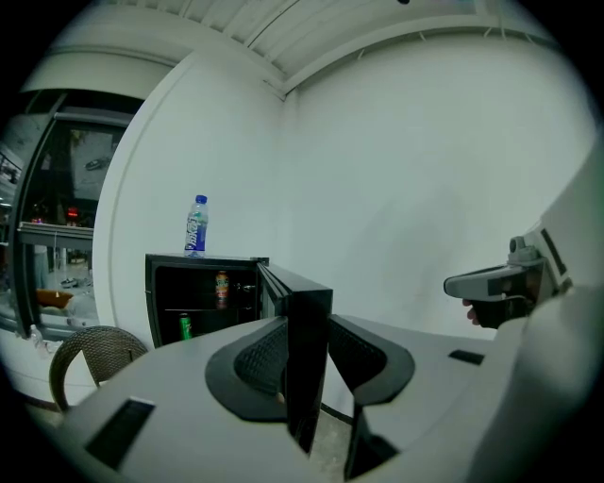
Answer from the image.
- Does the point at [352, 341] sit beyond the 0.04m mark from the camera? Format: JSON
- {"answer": true}
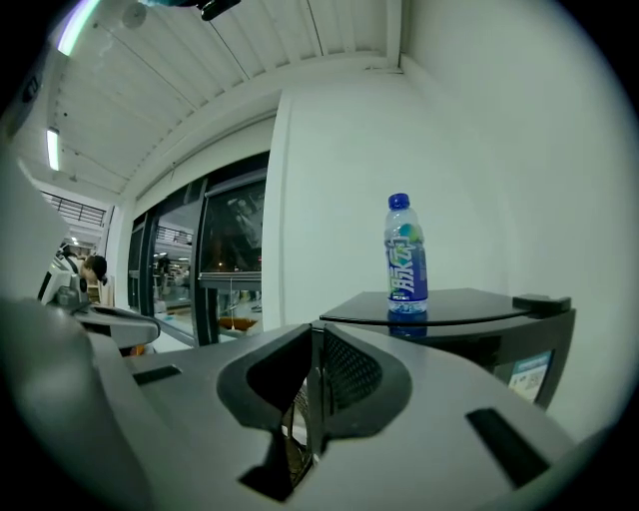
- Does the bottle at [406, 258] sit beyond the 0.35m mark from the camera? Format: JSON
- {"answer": false}
